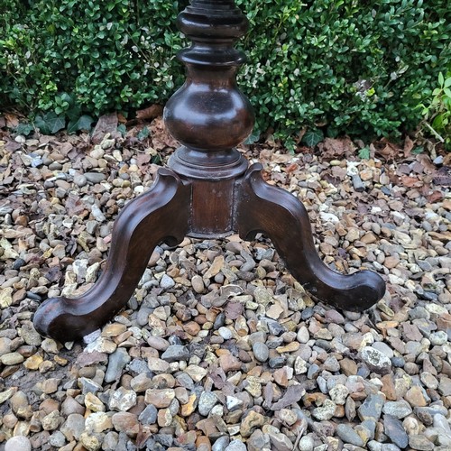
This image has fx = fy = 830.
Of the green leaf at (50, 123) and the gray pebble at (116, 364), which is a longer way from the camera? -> the green leaf
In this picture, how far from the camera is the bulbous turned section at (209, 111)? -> around 102.0 centimeters
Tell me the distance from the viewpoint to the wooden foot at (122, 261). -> around 104.7 centimeters
